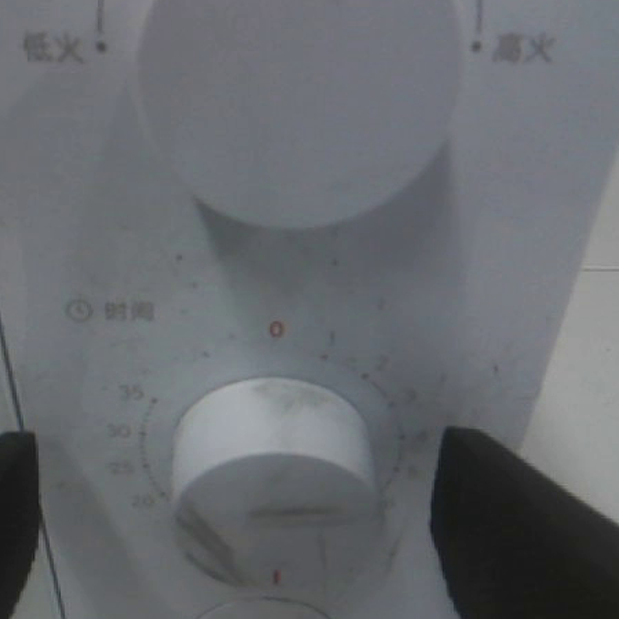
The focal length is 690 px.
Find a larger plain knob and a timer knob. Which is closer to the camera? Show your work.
Larger plain knob: at (301, 98), depth ~ 7.7 cm
Timer knob: at (272, 470), depth ~ 11.0 cm
Comparison: 7.7 < 11.0
Closer: larger plain knob
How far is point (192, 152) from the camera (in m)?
0.08
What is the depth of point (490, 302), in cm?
11.2
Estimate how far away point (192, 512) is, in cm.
11.5
